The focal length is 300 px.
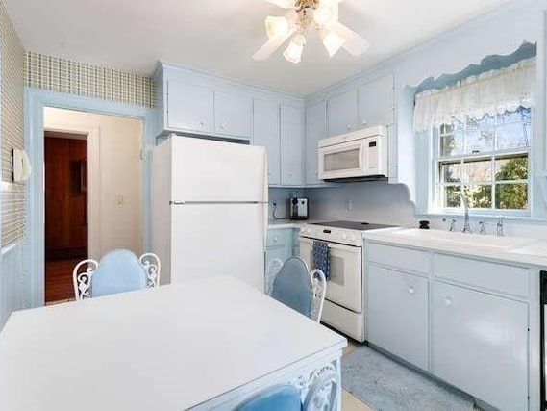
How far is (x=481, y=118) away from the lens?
7.43 ft

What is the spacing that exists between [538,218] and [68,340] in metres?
2.57

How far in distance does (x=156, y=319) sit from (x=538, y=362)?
5.84 feet

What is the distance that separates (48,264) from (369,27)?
20.9ft

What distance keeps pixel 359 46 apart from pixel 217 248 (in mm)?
1760

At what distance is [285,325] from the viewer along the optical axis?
1.08 m

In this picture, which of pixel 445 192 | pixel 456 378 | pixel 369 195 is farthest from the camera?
pixel 369 195

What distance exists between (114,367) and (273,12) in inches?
79.2

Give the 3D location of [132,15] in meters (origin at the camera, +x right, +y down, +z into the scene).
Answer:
(-0.91, -1.23, 1.98)

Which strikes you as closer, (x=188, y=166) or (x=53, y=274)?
(x=188, y=166)

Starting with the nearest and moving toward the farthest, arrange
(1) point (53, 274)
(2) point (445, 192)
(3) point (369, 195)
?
(2) point (445, 192) → (3) point (369, 195) → (1) point (53, 274)

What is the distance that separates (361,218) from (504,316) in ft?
5.59

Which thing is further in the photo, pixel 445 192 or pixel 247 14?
pixel 445 192

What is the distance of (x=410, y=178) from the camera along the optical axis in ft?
8.49

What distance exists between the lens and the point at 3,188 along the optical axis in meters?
1.90

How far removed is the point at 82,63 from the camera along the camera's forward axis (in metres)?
2.73

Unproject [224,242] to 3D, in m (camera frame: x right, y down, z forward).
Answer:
(-0.40, 0.30, 2.51)

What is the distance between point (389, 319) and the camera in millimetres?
2173

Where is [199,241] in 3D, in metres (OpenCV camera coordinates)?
(-0.58, 0.28, 2.40)

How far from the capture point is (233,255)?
2552mm

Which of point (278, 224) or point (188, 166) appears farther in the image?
point (278, 224)

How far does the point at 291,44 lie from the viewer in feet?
5.70

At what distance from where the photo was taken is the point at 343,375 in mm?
1995
